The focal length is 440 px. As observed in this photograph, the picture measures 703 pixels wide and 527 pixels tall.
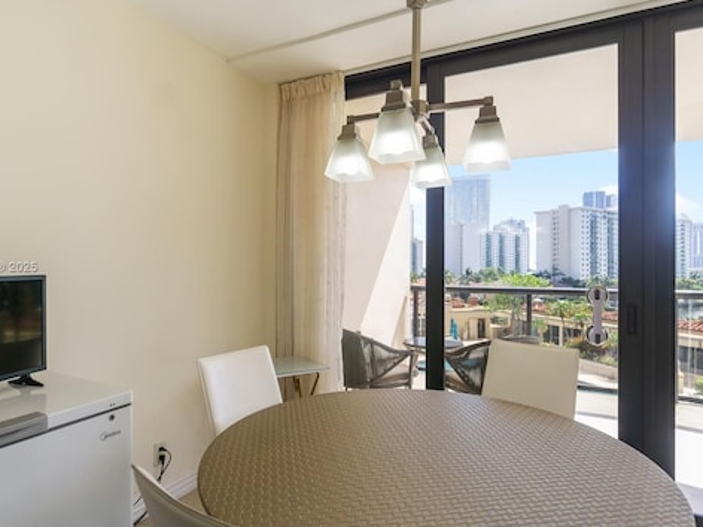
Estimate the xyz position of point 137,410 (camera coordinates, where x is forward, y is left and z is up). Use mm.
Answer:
(2247, 1132, -775)

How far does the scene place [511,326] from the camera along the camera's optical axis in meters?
2.81

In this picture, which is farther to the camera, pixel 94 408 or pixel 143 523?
pixel 143 523

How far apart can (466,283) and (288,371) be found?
49.1 inches

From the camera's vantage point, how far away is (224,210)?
9.34ft

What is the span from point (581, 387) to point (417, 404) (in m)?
1.41

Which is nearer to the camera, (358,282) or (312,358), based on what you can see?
(312,358)

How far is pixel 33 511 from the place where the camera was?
1.27 m

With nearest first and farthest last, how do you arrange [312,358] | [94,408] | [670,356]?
[94,408], [670,356], [312,358]

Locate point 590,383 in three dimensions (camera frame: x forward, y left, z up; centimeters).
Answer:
(263, -137, -69)

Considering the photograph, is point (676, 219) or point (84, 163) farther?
point (676, 219)

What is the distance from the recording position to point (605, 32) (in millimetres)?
2452

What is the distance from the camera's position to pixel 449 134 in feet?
9.90

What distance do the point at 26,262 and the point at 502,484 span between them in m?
1.91

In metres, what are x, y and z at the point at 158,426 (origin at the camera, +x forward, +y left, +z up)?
(2.37, 1.08, -0.91)

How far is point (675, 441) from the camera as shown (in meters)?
2.38

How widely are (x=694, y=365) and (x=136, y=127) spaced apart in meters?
3.14

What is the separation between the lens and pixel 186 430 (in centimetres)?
256

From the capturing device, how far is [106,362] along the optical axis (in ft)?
6.81

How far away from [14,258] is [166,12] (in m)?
1.49

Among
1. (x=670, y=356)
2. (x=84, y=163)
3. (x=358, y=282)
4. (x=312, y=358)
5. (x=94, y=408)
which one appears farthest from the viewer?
(x=358, y=282)

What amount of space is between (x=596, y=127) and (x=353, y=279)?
6.37 feet

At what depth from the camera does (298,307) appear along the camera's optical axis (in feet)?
9.96
